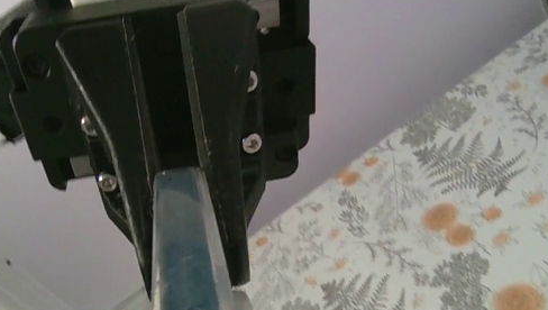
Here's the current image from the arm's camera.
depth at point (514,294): 46.8 cm.
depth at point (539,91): 65.4 cm.
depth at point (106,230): 78.3 cm.
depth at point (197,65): 12.2 cm.
